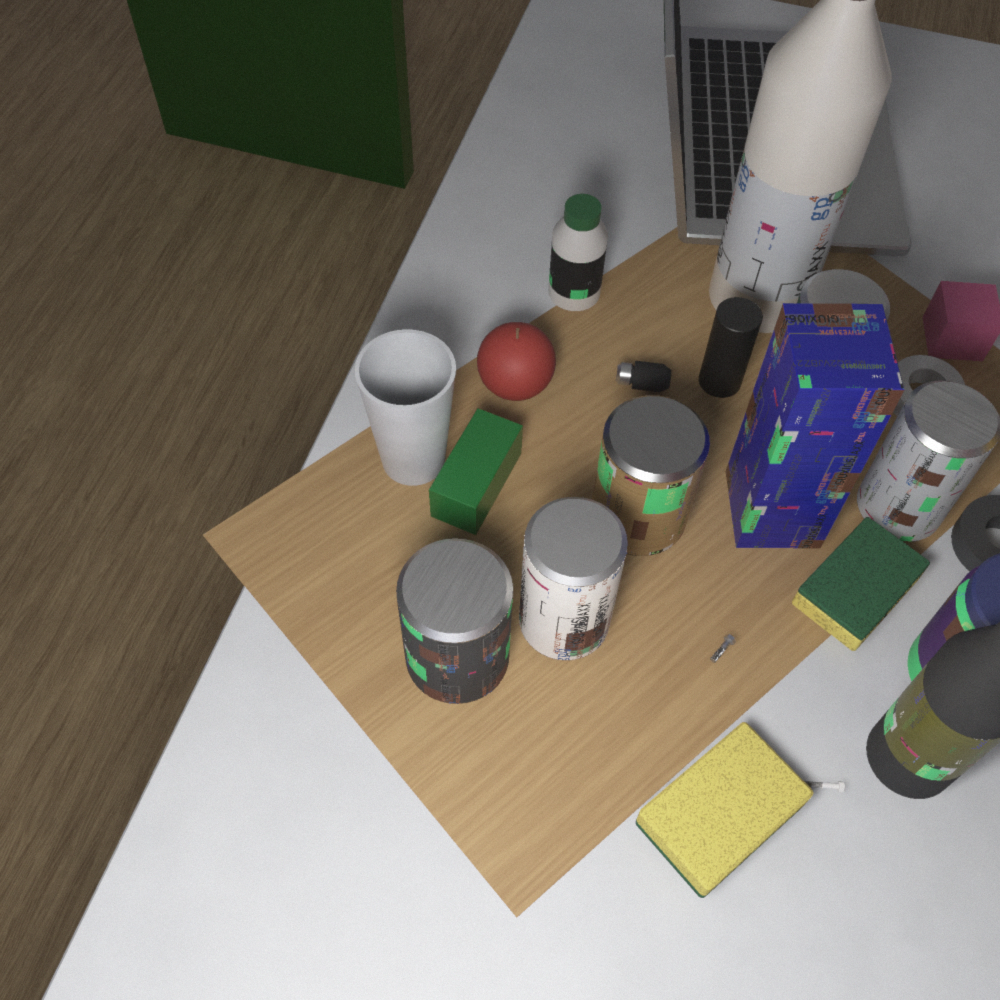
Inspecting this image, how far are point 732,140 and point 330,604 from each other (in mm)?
607

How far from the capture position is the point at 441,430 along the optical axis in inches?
32.02

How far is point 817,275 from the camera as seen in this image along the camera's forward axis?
2.712 ft

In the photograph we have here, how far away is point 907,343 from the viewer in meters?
0.952

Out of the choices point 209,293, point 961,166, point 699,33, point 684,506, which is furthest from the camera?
point 209,293

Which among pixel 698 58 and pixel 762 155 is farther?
pixel 698 58

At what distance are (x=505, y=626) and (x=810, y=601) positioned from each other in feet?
0.779

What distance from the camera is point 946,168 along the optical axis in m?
1.070

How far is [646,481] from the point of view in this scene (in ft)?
2.448

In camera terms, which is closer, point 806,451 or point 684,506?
point 806,451

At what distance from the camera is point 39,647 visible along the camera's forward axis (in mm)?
1725

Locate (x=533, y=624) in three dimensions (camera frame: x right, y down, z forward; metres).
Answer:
(0.023, 0.086, 0.760)

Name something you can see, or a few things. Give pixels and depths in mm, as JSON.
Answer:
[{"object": "plug", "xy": [644, 376], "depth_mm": 901}, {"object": "box", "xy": [476, 471], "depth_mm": 826}]

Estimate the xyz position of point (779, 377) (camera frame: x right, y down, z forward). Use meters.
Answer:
(0.182, -0.080, 0.718)

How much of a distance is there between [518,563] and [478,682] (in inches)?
4.71

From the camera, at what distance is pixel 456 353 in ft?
3.079

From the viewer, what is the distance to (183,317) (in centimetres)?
208.8

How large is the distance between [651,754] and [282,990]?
0.279 m
